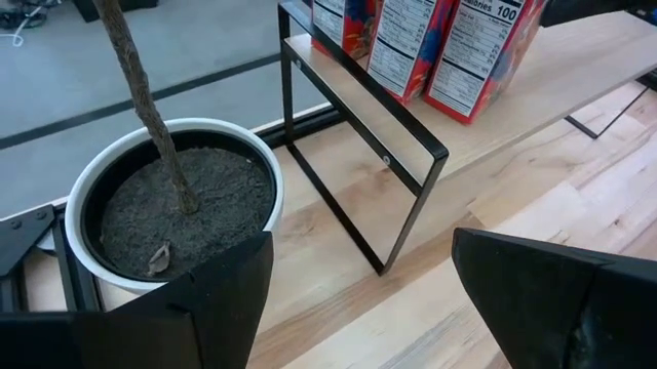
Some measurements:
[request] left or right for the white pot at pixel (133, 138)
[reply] left
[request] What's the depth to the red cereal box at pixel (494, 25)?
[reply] about 20.3 cm
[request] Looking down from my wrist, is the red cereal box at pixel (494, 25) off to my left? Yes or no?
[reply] no
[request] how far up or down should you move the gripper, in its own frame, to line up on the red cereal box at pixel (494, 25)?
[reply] 8.0 cm up
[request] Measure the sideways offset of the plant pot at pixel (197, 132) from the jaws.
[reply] 11.3 cm left
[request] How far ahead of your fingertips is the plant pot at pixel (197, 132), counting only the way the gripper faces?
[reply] about 15.7 cm
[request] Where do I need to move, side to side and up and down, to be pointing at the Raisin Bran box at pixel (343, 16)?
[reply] 0.1 cm left / 9.3 cm up
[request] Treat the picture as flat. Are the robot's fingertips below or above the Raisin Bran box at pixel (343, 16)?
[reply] below
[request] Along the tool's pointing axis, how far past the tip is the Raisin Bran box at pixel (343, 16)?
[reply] about 19.8 cm
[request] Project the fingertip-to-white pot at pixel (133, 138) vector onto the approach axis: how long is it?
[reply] about 13.8 cm
